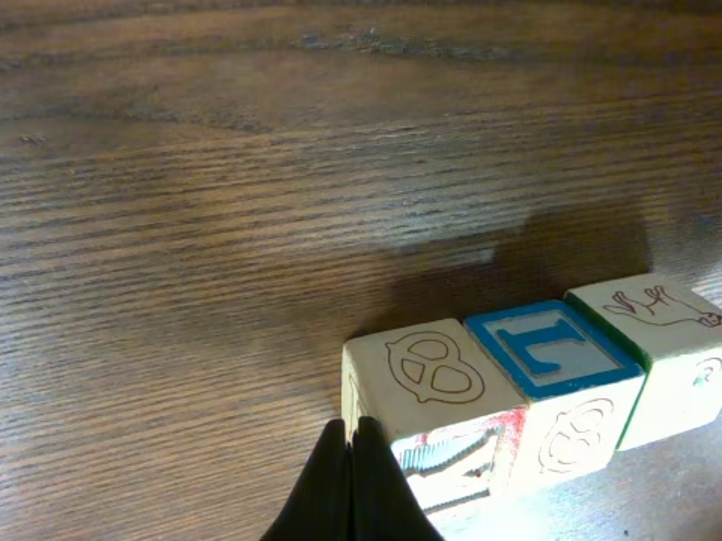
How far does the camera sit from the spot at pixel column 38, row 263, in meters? 0.085 meters
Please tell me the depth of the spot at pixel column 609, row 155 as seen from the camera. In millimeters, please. 112 millimeters
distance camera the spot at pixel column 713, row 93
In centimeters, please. 11.3 centimeters
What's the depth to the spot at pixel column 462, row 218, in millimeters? 108 millimeters
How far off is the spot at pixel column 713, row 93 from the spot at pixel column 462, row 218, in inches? 2.6 inches
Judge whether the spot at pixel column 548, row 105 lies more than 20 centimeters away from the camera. no
